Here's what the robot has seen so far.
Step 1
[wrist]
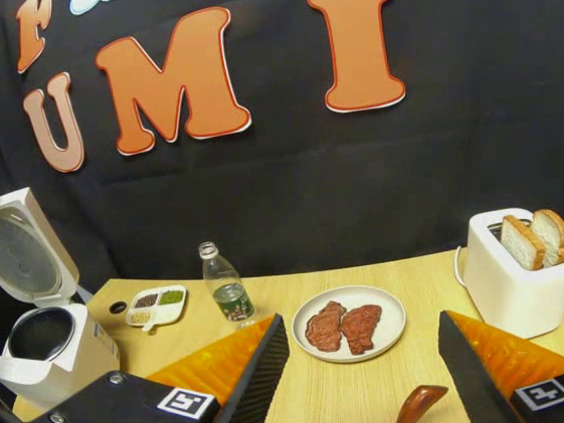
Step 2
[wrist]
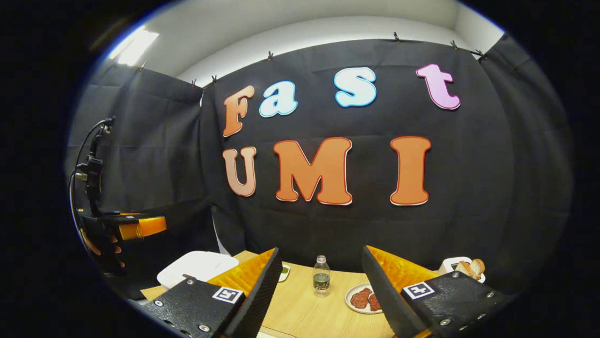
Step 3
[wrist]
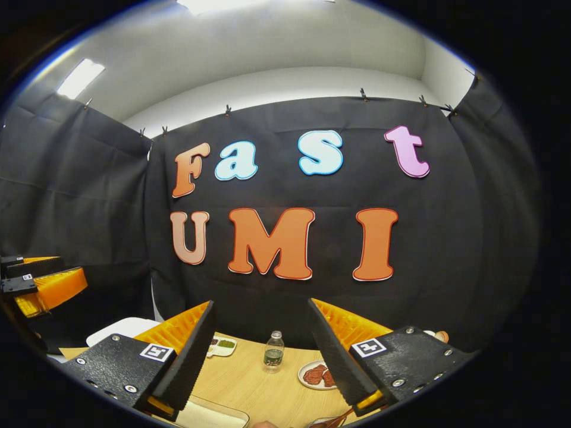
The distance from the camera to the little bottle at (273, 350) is 40.8 centimeters.
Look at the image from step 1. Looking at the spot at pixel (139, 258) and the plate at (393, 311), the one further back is the spot at pixel (139, 258).
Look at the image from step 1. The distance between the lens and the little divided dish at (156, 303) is 72.1 centimeters.
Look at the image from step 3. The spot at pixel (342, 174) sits 71.0 centimeters from the camera.
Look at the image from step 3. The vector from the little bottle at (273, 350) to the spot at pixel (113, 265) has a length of 90.4 centimeters.
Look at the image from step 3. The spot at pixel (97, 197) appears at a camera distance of 63.1 centimeters.
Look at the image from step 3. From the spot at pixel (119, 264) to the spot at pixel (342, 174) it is 118.0 centimeters.
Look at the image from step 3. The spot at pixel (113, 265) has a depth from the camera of 65.4 centimeters.
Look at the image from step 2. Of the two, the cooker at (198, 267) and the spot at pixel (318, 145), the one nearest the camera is the cooker at (198, 267).
